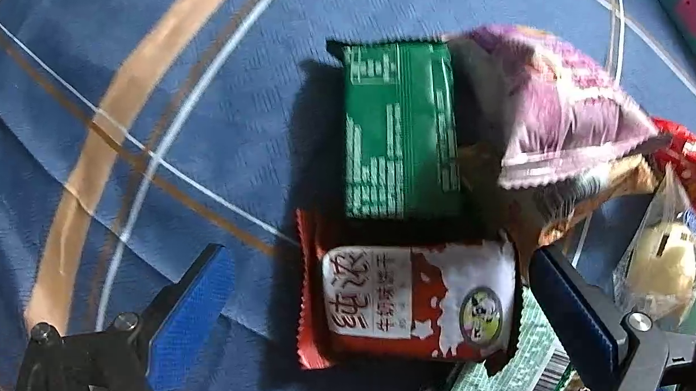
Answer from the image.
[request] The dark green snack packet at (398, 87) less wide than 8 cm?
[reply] Yes.
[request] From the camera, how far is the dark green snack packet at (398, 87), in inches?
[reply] 5.1 in.
